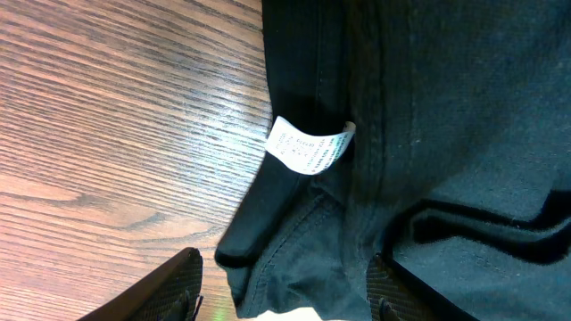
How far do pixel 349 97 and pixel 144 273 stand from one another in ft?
0.571

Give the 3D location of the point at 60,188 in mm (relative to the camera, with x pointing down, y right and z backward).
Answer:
(14, -117, -148)

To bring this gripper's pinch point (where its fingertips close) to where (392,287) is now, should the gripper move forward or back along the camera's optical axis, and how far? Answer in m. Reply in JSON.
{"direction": "back", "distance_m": 0.020}

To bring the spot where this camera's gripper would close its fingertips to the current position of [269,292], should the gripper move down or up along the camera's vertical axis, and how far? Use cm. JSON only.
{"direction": "down", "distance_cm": 4.2}

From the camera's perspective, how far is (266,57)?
0.101 m

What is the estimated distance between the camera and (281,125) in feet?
0.349

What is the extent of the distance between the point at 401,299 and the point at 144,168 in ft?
0.394

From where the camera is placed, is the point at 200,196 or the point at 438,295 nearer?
the point at 438,295

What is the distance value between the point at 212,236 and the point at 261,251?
1.17 inches

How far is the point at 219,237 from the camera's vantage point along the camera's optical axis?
6.42 inches

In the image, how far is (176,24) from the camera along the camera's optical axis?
9.8cm

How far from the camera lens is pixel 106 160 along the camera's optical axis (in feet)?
0.441

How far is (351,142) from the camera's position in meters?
0.113

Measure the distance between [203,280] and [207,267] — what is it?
16 millimetres

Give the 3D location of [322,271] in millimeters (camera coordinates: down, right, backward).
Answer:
(60, 20, -159)

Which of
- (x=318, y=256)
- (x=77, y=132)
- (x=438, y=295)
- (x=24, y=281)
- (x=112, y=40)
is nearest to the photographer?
(x=438, y=295)

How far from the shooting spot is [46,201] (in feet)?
0.505

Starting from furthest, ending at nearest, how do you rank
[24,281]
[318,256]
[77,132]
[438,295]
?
[24,281] > [318,256] > [77,132] > [438,295]

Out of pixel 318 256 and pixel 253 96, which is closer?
pixel 253 96

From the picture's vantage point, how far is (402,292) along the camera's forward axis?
69 millimetres

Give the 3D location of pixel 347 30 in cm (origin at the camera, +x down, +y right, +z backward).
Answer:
(-4.2, 2.0, -9.3)

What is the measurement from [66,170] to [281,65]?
0.390 feet

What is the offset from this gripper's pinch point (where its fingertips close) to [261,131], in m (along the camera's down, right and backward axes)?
(-0.046, -0.009, -0.026)

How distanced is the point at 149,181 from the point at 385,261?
0.113 metres

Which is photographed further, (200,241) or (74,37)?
(200,241)

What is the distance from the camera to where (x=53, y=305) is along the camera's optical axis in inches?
8.81

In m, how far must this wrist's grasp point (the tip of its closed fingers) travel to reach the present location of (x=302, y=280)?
0.078
